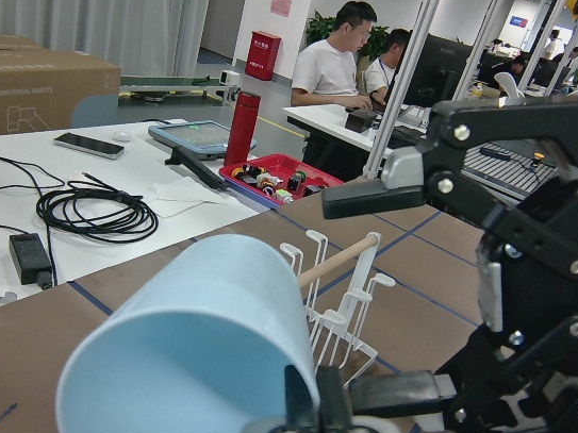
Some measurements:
Q1. Distance of the surface at (x=257, y=255) from the lens, in mm? No need to be exact. Don't use digits.
A1. One hundred eighty-seven millimetres.

Q2. Camera distance of the surface at (x=575, y=327), in mm? No need to be exact. Don't use digits.
A2. One hundred eighty-six millimetres.

Q3. From the camera, how far is the surface at (x=38, y=404), in mm? No need to be exact. Don't use digits.
A3. Five hundred eight millimetres.

